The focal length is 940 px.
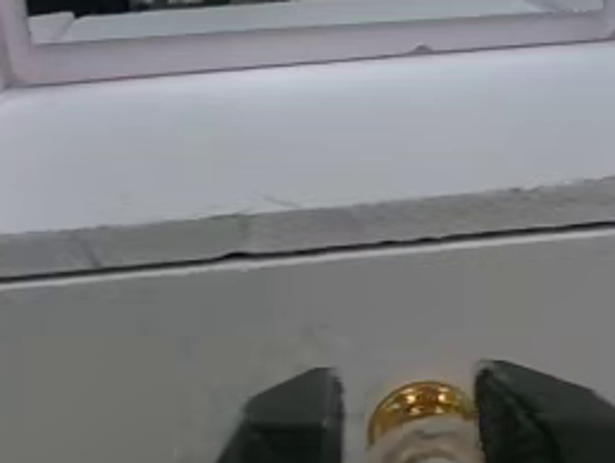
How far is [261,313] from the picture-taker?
0.365 ft

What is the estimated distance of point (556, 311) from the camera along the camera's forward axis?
11.4cm

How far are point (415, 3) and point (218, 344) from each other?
0.470 ft

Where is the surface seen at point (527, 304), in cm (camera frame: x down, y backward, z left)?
(0.9, -11.3, -2.7)

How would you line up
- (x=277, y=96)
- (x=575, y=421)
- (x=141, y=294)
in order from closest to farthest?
(x=575, y=421), (x=141, y=294), (x=277, y=96)

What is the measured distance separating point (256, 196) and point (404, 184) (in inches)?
0.72

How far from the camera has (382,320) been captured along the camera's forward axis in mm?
112

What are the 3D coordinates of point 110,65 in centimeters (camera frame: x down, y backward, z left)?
(-4.0, -22.9, 4.8)

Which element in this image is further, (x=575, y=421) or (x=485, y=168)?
(x=485, y=168)

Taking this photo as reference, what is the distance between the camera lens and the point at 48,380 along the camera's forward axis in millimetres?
112

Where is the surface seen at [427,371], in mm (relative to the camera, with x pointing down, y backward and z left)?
(17, -114, -14)

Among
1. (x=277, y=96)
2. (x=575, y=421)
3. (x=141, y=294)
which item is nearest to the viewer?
(x=575, y=421)

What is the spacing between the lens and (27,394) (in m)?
0.11

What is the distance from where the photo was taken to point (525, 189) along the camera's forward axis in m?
0.11

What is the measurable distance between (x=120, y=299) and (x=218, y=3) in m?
0.14

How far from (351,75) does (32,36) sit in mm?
77

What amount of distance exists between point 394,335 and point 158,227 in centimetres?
3.1

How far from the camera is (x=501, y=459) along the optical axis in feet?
0.30

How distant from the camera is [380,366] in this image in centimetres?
11.4

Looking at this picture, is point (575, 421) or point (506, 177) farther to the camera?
point (506, 177)

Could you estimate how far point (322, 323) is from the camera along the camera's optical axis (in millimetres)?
112
